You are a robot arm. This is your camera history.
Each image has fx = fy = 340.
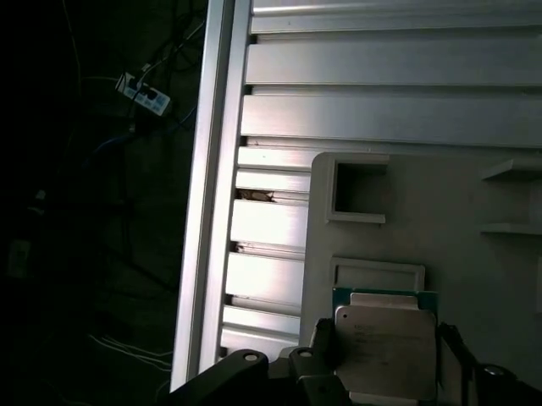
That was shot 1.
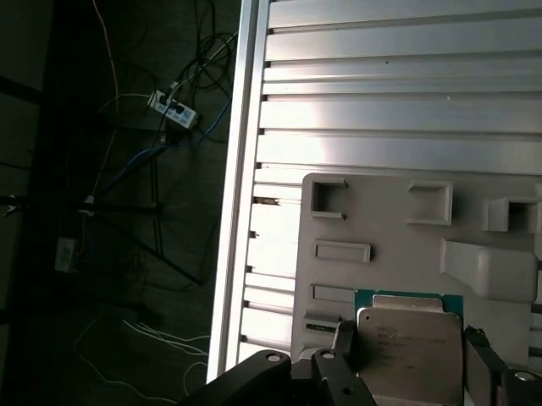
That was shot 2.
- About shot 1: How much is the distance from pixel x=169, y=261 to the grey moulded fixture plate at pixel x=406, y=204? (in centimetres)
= 92
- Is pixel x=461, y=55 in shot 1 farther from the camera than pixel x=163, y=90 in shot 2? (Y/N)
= N.
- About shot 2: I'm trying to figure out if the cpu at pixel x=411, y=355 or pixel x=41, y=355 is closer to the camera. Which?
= cpu at pixel x=411, y=355
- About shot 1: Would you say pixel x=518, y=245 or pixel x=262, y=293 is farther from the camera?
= pixel x=262, y=293
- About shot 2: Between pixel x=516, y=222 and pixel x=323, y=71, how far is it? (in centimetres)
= 23
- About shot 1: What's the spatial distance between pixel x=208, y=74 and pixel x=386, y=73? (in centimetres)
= 13
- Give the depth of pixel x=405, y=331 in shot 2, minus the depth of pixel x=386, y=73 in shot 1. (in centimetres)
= -8
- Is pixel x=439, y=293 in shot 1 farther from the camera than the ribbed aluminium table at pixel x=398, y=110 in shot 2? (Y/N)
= N.
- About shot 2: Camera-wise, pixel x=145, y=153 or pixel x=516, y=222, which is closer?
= pixel x=516, y=222
